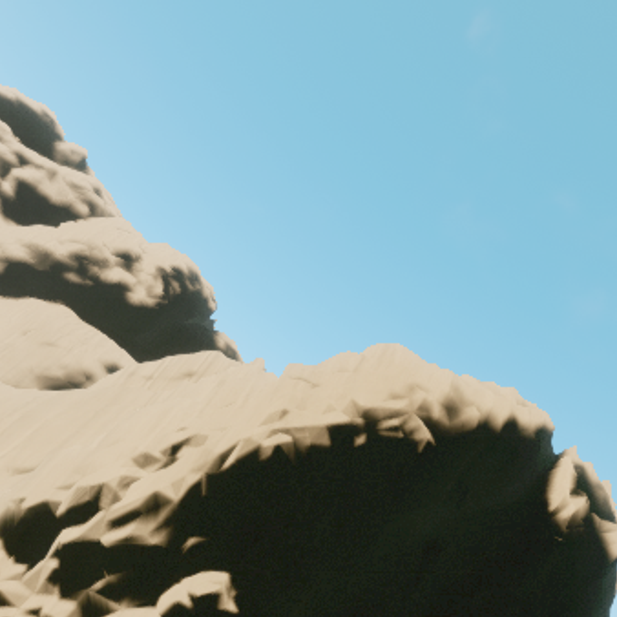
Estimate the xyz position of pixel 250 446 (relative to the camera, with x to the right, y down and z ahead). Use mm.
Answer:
(-1778, 4297, 18788)

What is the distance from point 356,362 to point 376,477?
4846 mm

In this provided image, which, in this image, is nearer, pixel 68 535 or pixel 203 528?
pixel 203 528

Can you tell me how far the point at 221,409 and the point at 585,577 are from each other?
47.1 feet

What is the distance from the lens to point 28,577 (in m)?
20.1

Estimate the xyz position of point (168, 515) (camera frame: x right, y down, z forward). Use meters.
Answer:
(-4.30, 6.38, 18.79)

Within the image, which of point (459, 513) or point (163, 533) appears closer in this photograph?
point (163, 533)

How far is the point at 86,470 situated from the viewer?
2191cm

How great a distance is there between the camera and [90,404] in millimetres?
37890

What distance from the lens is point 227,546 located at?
18.0 metres

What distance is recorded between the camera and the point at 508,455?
2265 cm

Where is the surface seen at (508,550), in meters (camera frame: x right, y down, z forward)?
(6.84, 8.22, 20.66)

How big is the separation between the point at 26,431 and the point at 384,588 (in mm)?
22231

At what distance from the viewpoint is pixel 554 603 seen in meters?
20.1

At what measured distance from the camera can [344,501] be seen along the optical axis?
19.6 m

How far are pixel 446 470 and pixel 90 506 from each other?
40.4 feet

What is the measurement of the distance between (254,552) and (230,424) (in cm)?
454

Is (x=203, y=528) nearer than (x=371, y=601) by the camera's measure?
Yes

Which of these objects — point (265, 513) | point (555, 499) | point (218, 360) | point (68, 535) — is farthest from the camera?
point (218, 360)

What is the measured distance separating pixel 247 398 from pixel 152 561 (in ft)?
21.3

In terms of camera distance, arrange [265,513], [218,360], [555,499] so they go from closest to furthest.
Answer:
[265,513] → [555,499] → [218,360]

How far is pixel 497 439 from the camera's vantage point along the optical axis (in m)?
22.2

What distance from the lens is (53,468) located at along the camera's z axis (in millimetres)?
22506
